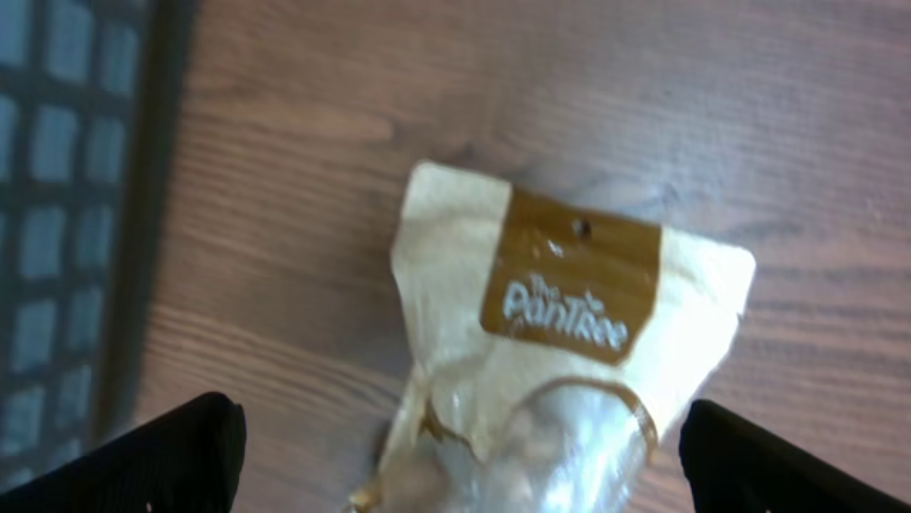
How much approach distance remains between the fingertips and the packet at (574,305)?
8.7cm
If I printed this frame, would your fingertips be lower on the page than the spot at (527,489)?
no
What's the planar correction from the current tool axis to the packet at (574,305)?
right 4.8cm / down 2.6cm
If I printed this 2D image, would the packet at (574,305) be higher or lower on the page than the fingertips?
higher
